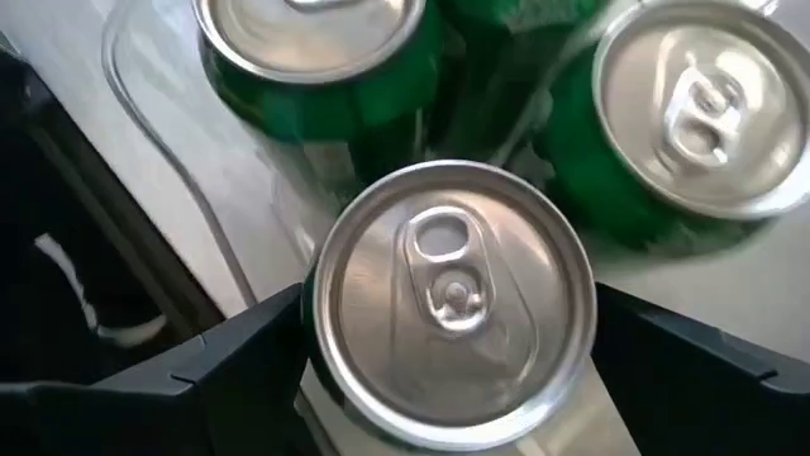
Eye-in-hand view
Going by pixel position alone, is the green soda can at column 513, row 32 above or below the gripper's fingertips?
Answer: In the 2D image, the green soda can at column 513, row 32 is above the gripper's fingertips.
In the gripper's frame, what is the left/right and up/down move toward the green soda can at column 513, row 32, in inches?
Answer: It's 0.7 in right and 2.6 in up in the gripper's frame.
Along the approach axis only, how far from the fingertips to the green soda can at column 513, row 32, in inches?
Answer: 1.2 in or so.
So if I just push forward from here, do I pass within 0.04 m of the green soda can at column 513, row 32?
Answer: nope
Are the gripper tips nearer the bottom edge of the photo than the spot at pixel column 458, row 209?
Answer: Yep.
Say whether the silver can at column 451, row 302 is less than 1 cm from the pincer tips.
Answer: nope
